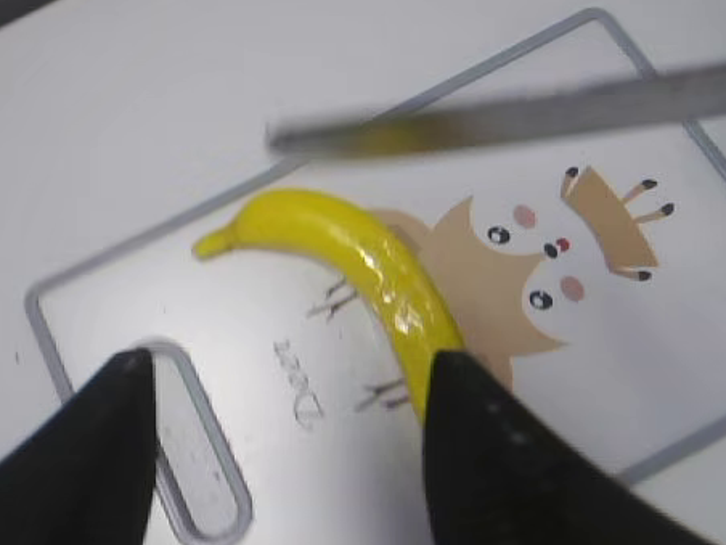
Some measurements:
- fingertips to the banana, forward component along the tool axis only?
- Still 25.5 cm.
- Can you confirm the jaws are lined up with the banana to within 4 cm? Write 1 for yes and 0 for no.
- 0
